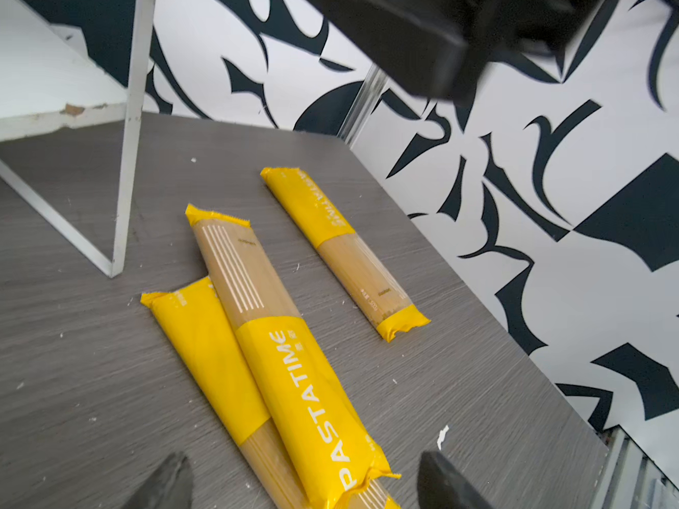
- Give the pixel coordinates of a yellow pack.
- (298, 389)
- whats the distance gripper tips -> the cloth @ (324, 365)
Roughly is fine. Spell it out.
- not in the image
